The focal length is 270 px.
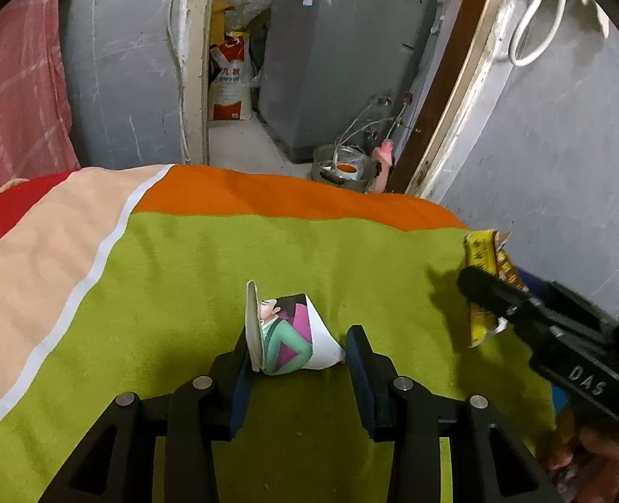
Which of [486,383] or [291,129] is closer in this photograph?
[486,383]

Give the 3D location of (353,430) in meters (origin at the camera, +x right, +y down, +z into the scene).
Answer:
(0.020, 0.079, 0.097)

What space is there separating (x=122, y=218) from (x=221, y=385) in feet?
0.357

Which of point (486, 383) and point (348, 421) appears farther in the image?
point (486, 383)

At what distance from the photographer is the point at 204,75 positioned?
39.8 centimetres

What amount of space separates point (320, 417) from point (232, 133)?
1.313 metres

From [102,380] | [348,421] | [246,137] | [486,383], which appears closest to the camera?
[102,380]

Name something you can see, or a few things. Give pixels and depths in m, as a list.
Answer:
- crumpled paper scrap [289,341]: 0.100 m
- green cloth [213,298]: 0.116 m

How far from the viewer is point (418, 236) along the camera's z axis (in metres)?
0.199

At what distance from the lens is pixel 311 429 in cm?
9.4

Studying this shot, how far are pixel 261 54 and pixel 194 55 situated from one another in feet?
3.318

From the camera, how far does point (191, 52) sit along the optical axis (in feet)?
1.089

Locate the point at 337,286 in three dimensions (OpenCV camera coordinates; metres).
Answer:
(0.015, 0.019, 0.141)

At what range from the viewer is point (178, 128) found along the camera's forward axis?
43.5 centimetres

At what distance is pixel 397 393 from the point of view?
0.230ft

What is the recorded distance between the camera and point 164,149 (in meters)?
0.454

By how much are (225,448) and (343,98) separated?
1.036 m

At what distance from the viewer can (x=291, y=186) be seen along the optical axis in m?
0.191
